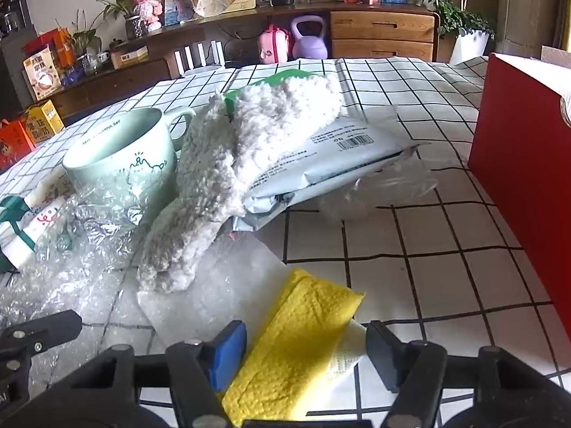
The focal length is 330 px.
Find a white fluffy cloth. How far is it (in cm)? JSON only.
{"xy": [225, 155], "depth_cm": 17.4}
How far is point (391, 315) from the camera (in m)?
0.168
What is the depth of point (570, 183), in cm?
13.5
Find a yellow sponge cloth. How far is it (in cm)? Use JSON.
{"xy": [276, 383], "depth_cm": 13.3}
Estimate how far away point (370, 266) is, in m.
0.192
